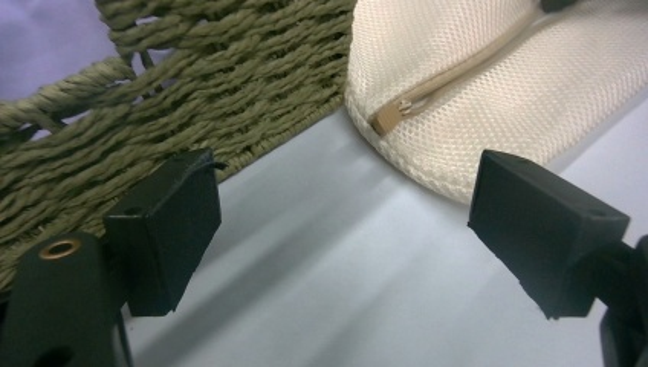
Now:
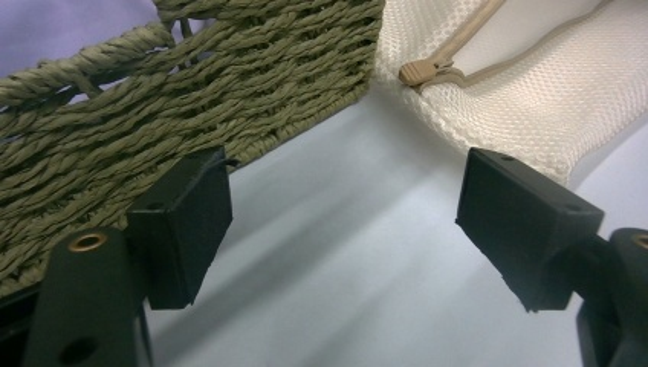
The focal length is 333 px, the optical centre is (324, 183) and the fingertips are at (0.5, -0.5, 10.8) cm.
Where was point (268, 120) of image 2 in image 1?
[241, 137]
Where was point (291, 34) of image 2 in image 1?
[257, 55]
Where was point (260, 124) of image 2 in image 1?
[234, 142]
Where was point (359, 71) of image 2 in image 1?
[333, 83]
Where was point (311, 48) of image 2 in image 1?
[279, 66]
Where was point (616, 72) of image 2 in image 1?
[589, 71]
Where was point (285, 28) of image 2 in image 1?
[250, 51]
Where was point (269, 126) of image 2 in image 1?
[244, 143]
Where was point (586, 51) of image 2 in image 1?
[559, 50]
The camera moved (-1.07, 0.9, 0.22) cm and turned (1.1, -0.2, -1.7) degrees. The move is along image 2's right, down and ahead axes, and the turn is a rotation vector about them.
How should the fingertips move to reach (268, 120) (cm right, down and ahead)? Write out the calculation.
Match in image 1: (241, 137)
Lens distortion: small
Corrected for the turn = (241, 137) rotated by (-1.1, 0.2, 1.7) degrees = (244, 141)
Shift in x = 244 - 268 = -24 px
Pixels from centre = 244 - 324 = -80 px
Depth = (focal length * move right - pixels from centre * move ahead) / shift = (333 * (-1.07) - (-80) * 0.22) / (-24) = (-356.31 - (-17.6)) / (-24) = -338.71 / (-24) = 14.1 cm
Right of the camera = (x - centre x) * depth / focal length = (268 - 324) * 14.1 / 333 = -2.4 cm
Down from the camera = (y - centre y) * depth / focal length = (120 - 183) * 14.1 / 333 = -2.7 cm
Offset = (right, down, depth) - fingertips = (-2.4, -2.7, 14.1) - (0.5, -0.5, 10.8) = (-2.9, -2.2, 3.3) cm
Between the fingers? no
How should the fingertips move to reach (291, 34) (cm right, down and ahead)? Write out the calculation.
Match in image 1: (257, 55)
Lens distortion: small
Corrected for the turn = (257, 55) rotated by (-1.1, 0.2, 1.7) degrees = (262, 60)
Shift in x = 262 - 291 = -29 px
Pixels from centre = 262 - 324 = -62 px
Depth = (focal length * move right - pixels from centre * move ahead) / shift = (333 * (-1.07) - (-62) * 0.22) / (-29) = (-356.31 - (-13.64)) / (-29) = -342.67 / (-29) = 11.8 cm
Right of the camera = (x - centre x) * depth / focal length = (291 - 324) * 11.8 / 333 = -1.2 cm
Down from the camera = (y - centre y) * depth / focal length = (34 - 183) * 11.8 / 333 = -5.3 cm
Offset = (right, down, depth) - fingertips = (-1.2, -5.3, 11.8) - (0.5, -0.5, 10.8) = (-1.7, -4.8, 1.0) cm
Between the fingers? no
